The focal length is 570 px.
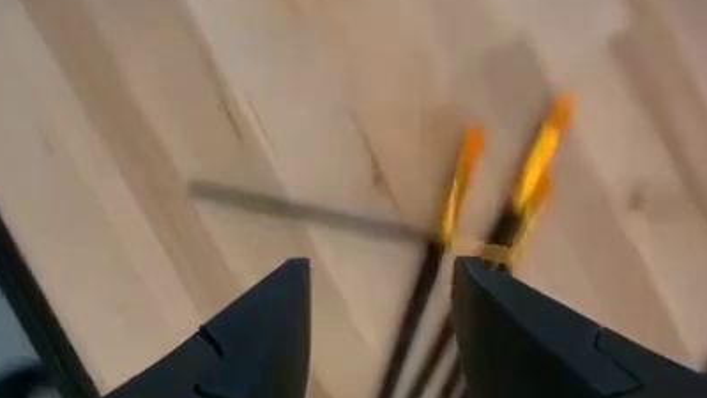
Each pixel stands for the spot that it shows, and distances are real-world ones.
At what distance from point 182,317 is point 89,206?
74mm

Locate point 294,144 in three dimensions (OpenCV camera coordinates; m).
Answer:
(-0.029, -0.027, 0.277)

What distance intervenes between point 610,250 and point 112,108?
25.0 cm

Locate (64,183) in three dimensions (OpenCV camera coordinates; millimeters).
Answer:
(-148, -8, 289)

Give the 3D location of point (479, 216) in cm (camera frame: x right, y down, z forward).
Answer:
(6.0, 0.8, 27.4)

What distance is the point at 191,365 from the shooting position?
0.07m

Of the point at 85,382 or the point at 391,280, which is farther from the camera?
the point at 85,382

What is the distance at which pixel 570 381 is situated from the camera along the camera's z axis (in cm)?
6.5

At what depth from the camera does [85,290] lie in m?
0.29

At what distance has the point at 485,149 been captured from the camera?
0.27m

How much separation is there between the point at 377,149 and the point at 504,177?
0.06 m

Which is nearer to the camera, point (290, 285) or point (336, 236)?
point (290, 285)

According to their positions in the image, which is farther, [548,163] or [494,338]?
[548,163]

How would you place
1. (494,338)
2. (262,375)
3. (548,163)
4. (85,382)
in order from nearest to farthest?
(262,375)
(494,338)
(548,163)
(85,382)

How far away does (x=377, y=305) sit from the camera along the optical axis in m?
0.28

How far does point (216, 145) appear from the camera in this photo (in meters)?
0.28

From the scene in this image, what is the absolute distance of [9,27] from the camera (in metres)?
0.28

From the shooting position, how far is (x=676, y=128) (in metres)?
0.26

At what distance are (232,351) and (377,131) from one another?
21.2 cm

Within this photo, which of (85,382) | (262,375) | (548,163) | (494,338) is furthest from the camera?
(85,382)

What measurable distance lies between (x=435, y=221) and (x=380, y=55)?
0.08 meters

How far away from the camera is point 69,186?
289 mm

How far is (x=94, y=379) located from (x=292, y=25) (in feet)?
0.69
